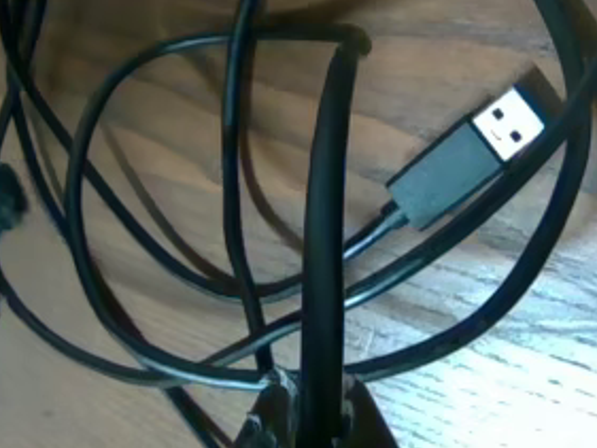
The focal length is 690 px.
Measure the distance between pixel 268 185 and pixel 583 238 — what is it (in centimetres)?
8.6

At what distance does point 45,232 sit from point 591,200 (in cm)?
20.4

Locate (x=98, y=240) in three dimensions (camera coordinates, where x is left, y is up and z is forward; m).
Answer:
(0.072, -0.006, 0.251)

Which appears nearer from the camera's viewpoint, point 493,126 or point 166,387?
point 493,126

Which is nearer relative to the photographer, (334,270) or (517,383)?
(334,270)

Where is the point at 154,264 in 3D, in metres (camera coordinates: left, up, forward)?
(0.049, -0.013, 0.234)

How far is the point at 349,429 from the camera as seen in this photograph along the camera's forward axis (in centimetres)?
7.9

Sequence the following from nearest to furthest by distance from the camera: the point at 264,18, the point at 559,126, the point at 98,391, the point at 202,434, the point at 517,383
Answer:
the point at 559,126 < the point at 517,383 < the point at 264,18 < the point at 202,434 < the point at 98,391

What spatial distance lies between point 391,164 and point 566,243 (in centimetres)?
4.5

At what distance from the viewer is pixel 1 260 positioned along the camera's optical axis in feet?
0.970

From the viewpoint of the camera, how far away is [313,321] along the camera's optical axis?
9.2 centimetres

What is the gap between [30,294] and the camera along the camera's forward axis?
0.939 ft

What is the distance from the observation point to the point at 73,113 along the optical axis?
244mm

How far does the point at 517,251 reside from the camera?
0.514 feet

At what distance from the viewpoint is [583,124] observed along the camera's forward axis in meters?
0.139

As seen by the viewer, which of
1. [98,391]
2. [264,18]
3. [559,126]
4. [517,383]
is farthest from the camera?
[98,391]

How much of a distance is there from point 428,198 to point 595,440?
66 mm

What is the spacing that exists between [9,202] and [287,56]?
85 millimetres

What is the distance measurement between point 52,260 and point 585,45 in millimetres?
211

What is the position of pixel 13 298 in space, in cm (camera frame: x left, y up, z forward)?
(12.1, -3.1, 29.4)

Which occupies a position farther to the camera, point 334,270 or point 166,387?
point 166,387

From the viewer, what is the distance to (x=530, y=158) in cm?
14.5

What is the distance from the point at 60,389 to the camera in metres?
0.287
